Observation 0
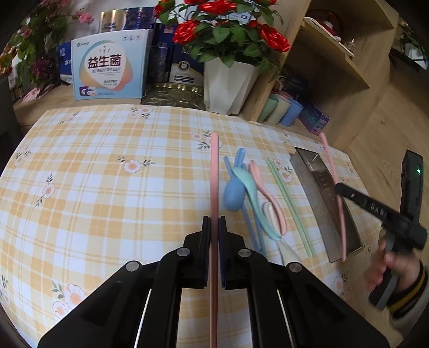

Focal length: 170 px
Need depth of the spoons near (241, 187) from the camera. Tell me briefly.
0.256 metres or so.

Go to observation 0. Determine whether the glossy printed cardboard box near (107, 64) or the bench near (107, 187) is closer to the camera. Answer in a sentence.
The closer one is the bench.

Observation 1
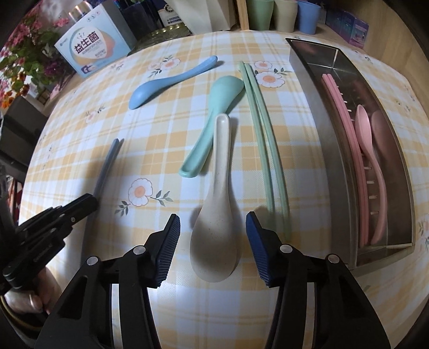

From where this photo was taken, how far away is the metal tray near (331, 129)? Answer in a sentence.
It's roughly 0.104 metres from the lens.

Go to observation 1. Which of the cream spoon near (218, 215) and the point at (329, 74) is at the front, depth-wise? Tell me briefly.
The cream spoon near (218, 215).

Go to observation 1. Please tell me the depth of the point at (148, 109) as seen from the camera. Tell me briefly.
Around 0.199 metres.

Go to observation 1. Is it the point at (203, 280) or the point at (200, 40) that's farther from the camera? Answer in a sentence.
The point at (200, 40) is further away.

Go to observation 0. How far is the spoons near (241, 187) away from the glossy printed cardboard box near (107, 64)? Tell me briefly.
About 0.515 metres, straight-line.

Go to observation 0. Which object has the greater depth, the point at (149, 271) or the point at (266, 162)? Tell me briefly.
the point at (266, 162)

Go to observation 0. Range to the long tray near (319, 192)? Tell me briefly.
Approximately 0.282 metres.

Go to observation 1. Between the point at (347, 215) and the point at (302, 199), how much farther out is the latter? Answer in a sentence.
The point at (302, 199) sits 0.045 metres further back.

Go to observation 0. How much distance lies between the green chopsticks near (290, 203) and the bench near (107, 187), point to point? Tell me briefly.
~0.321 metres

